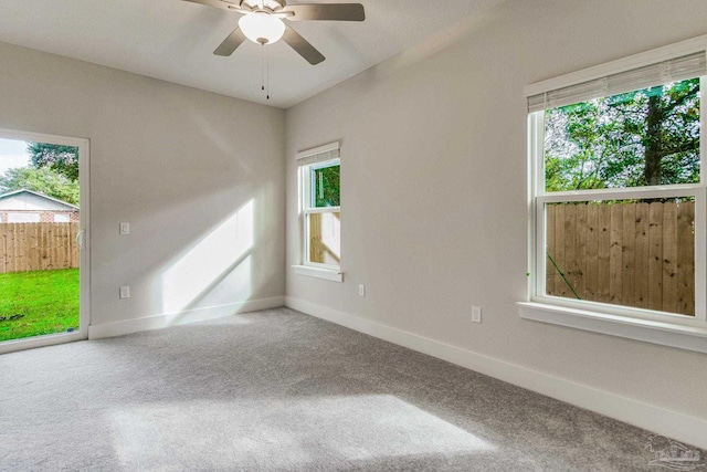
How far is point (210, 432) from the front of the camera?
6.33ft

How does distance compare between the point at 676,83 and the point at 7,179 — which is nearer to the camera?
the point at 676,83

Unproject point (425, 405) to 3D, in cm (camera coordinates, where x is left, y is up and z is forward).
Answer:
(-45, -105, 223)

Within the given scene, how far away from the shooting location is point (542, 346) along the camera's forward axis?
2.38 meters

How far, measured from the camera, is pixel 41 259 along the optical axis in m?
3.32

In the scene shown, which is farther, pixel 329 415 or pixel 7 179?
pixel 7 179

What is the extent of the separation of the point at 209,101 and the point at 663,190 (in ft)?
14.1

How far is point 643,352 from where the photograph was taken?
6.48 feet

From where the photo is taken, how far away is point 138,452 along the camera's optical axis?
5.79 feet

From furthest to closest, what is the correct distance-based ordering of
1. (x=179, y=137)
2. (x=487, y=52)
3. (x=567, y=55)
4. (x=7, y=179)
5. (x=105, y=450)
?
(x=179, y=137), (x=7, y=179), (x=487, y=52), (x=567, y=55), (x=105, y=450)

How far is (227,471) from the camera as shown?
1626 mm

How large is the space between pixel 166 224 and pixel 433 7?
336 cm

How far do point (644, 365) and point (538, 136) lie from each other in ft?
4.96

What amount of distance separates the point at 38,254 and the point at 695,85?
5010 millimetres

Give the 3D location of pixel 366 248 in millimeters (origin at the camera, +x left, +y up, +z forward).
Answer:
(-132, -126, 3715)

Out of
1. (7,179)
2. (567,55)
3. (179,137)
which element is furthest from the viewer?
(179,137)

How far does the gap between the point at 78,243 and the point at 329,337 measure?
2.59 meters

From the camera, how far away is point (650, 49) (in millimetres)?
1938

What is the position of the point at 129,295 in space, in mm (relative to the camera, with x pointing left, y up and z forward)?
(2332, -622, 3727)

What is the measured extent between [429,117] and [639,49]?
144 centimetres

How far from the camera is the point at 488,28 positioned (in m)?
2.65

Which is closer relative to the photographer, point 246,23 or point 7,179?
point 246,23

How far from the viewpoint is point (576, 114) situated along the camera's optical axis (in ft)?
7.62
